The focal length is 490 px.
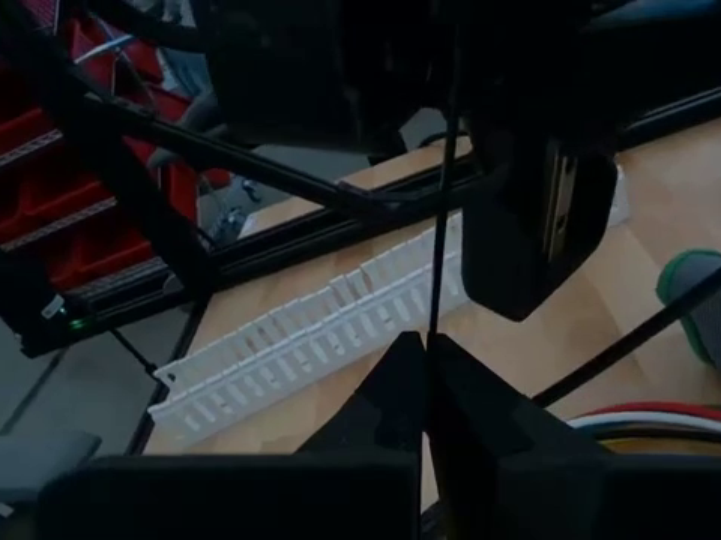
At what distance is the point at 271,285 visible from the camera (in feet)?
1.686

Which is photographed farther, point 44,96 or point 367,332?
point 44,96

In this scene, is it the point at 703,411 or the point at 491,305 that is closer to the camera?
the point at 491,305

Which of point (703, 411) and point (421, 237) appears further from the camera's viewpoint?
point (421, 237)

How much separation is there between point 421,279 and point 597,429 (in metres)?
0.151

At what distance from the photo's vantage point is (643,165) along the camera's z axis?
16.48 inches

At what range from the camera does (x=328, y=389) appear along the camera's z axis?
36.9 centimetres

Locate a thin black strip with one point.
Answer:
(442, 195)

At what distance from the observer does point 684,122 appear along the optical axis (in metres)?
0.429

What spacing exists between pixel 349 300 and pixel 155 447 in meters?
0.194

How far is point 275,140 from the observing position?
0.093 metres

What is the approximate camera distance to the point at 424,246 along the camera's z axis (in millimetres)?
391

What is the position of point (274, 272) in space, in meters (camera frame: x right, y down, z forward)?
(-0.092, 0.002, 0.531)

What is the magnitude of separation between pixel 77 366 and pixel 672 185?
1.918 m

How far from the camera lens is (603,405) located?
0.877 ft

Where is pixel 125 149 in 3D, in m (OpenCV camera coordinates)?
(-0.214, -0.110, 0.451)

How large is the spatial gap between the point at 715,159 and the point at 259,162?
389 millimetres

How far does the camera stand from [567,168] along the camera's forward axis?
0.445 ft
